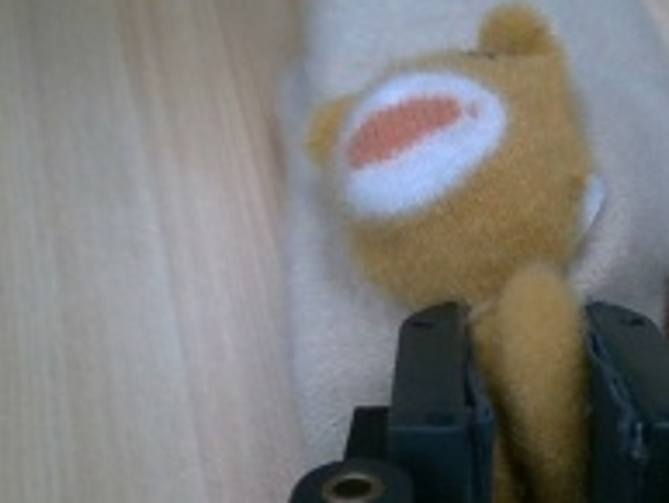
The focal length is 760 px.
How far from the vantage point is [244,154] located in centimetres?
20.0

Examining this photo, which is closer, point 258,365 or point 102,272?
point 258,365

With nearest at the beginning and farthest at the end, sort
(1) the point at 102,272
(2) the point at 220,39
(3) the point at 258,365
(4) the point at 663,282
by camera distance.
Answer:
1. (4) the point at 663,282
2. (3) the point at 258,365
3. (1) the point at 102,272
4. (2) the point at 220,39

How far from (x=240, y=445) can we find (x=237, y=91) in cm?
9.5

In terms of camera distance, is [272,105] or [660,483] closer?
[660,483]

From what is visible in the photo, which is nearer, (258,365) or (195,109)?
(258,365)

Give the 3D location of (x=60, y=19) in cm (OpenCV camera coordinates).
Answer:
(-7.7, -6.6, 23.6)

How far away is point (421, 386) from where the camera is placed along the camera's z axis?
3.17 inches

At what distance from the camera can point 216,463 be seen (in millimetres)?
166

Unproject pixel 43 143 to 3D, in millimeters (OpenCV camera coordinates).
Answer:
(-76, -28, 217)

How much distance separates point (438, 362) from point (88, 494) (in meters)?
0.113

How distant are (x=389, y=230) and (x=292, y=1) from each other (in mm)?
121

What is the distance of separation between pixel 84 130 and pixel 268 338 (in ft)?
0.270

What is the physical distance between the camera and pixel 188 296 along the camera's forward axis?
0.186m

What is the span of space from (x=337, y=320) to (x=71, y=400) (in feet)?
0.273

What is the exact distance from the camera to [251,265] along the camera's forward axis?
186mm

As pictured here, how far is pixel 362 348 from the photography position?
12.3cm

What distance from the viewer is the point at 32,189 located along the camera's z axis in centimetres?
21.1

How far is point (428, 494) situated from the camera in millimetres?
72

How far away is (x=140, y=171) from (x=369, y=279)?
10.3 centimetres

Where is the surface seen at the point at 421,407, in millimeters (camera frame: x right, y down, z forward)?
(9, 16, 76)

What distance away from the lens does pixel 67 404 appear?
181 mm

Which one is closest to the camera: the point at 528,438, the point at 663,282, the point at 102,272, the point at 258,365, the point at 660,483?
the point at 660,483
